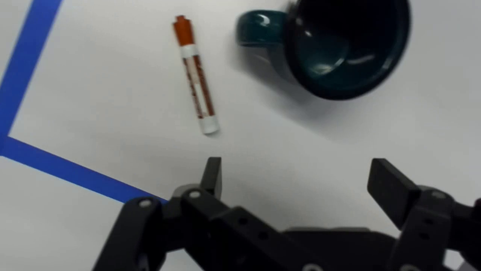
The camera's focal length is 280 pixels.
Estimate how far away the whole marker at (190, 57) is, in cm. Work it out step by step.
True size ≈ 12.1 cm
Edge pixels: (179, 15), (211, 134)
Size in pixels = √((211 - 179)² + (134 - 15)²) = 123 px
Depth = focal length × true size / size in pixels = 280 × 12.1 / 123 = 27.5 cm
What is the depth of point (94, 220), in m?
0.32
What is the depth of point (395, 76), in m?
0.31
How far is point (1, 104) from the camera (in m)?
0.28
